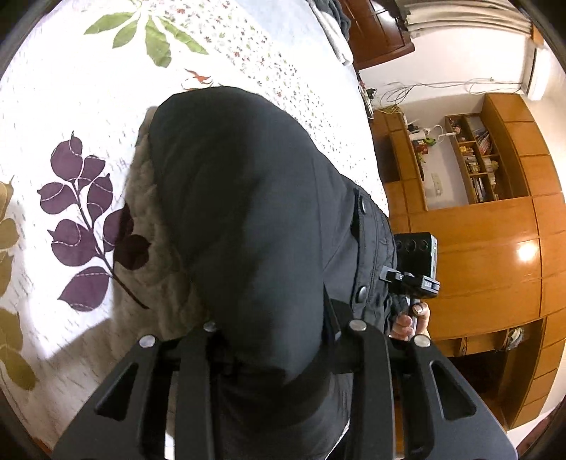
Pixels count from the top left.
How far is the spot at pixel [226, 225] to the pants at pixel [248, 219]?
It comes to 1.0 centimeters.
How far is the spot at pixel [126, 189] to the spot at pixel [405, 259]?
It comes to 40.9 centimeters.
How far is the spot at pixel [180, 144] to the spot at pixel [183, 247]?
It comes to 5.3 centimeters.
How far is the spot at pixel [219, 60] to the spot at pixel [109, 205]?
It comes to 18.2 centimeters.
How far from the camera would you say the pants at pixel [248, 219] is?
8.4 centimeters from the camera.
